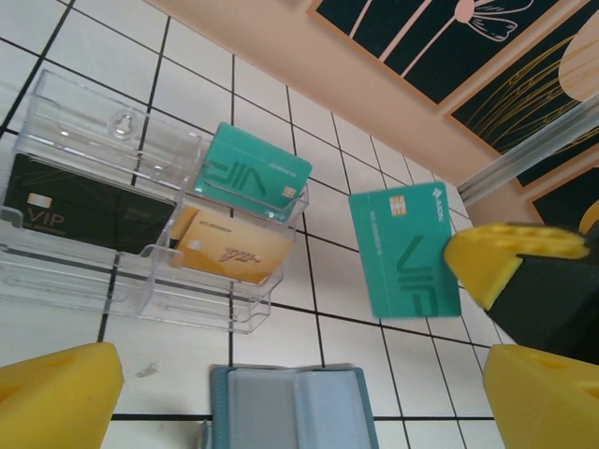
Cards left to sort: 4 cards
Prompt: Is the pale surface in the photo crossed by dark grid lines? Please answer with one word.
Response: Yes

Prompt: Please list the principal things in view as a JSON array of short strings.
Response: ["clear plastic card holder", "black card", "orange-tan card", "teal card in the holder", "teal card held up at the right", "yellow-tipped gripper fingers", "teal-edged object with pale panels", "white surface with dark grid lines", "dark panels with floral line designs"]

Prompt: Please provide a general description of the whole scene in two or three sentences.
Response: A clear plastic holder containing a black card, an orange-tan card and a teal card stands on a white surface with dark grid lines. At the right, another teal card is held up beside a yellow-tipped black gripper finger, and further yellow shapes appear at the lower corners. A teal-edged object with pale panels lies at the bottom, and dark panels with floral line designs are visible at the upper right.

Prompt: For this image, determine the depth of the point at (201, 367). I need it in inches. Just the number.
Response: 11.1

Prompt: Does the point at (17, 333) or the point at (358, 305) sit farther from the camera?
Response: point at (358, 305)

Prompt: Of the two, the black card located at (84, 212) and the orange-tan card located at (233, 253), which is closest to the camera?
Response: black card

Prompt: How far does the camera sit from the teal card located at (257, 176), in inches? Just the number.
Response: 11.6

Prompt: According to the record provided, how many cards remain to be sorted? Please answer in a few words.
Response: 4 cards

